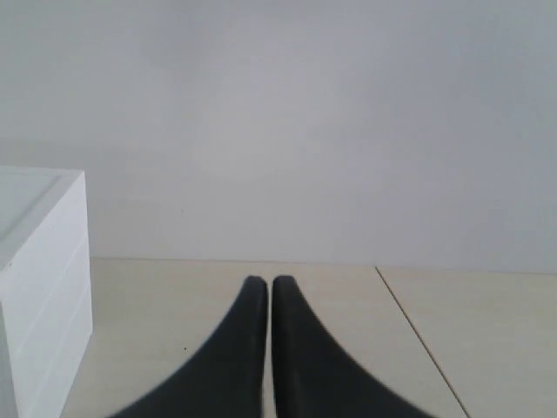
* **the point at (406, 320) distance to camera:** 714mm.
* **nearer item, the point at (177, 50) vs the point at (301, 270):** The point at (177, 50).
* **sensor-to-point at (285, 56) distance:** 669mm.
